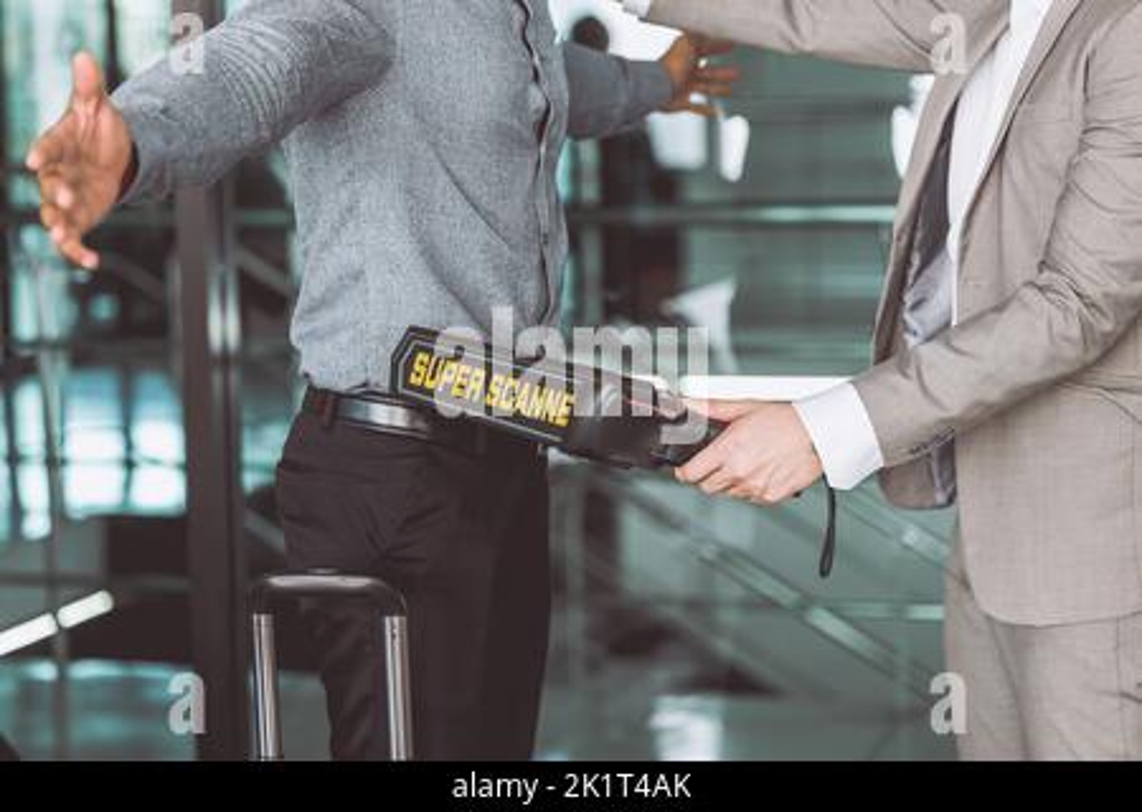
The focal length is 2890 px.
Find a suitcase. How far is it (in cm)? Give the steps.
Pixel: (328, 592)
Edge pixels: (252, 620), (409, 686)
Apparent span = √((409 - 252)² + (686 - 620)²) = 170 px
True span ≈ 14.5 cm
Distance from the camera = focal length × true span / apparent span = 2890 × 14.5 / 170 = 246.5 cm
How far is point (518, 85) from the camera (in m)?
2.65
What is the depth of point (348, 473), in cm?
267.3
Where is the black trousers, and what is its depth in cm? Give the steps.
Pixel: (440, 577)
Edge pixels: (371, 432), (485, 759)
Apparent span = √((485 - 371)² + (759 - 432)²) = 346 px
True span ≈ 32.3 cm
Distance from the camera = focal length × true span / apparent span = 2890 × 32.3 / 346 = 269.8 cm
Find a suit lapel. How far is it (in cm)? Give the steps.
Pixel: (925, 163)
Edge pixels: (876, 356), (998, 3)
Apparent span = √((998 - 876)² + (356 - 3)²) = 373 px
True span ≈ 34.5 cm
Distance from the camera = focal length × true span / apparent span = 2890 × 34.5 / 373 = 267.3 cm
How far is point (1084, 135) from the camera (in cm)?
253.8
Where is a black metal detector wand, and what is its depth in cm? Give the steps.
Pixel: (559, 404)
Edge pixels: (397, 353), (833, 501)
Apparent span = √((833 - 397)² + (501 - 353)²) = 460 px
True span ≈ 38.6 cm
Distance from the camera = focal length × true span / apparent span = 2890 × 38.6 / 460 = 242.5 cm
